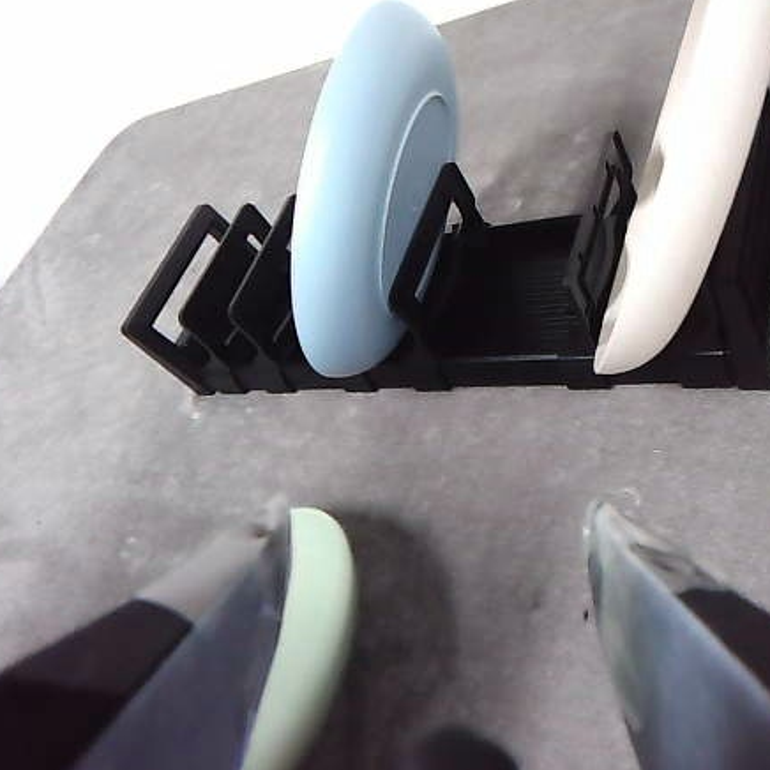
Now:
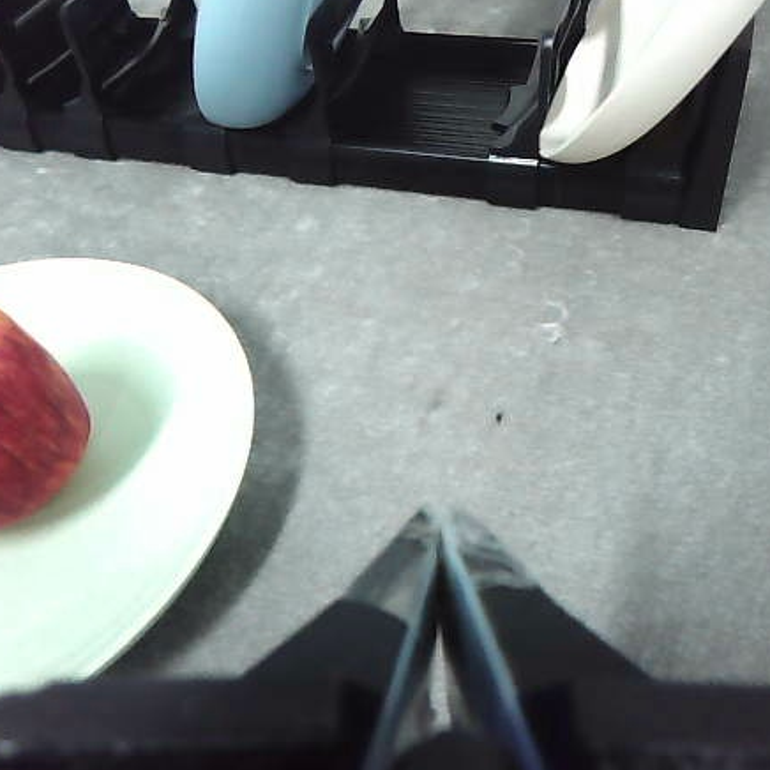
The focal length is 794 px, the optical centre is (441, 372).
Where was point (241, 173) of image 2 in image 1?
[382, 390]
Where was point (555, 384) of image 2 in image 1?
hidden
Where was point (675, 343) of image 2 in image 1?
[734, 523]
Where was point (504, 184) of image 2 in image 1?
[576, 376]
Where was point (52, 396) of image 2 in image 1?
hidden
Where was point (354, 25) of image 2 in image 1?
[447, 232]
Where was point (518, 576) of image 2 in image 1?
on the gripper
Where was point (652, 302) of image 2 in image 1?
[714, 479]
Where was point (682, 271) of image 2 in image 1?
[742, 440]
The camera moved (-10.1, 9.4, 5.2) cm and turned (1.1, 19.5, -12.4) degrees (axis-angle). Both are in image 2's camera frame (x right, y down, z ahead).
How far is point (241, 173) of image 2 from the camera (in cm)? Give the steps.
In image 1: (382, 390)
Lens distortion: small
Without the rotation = (382, 390) rotated by (-1.1, -19.5, 12.4) degrees = (89, 362)
Shift in y = 362 − 173 = 189 px
Pixels from centre = 362 − 372 = -10 px
Depth = (focal length × move down − pixels from centre × move ahead) / shift = (794 × 9.4 − (-10) × 5.2) / 189 = (7463.6 − (-52)) / 189 = 7515.6 / 189 = 39.8 cm
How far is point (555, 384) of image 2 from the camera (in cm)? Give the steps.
In image 1: hidden, so can't triangulate
Depth by eye ≈ 29.6 cm
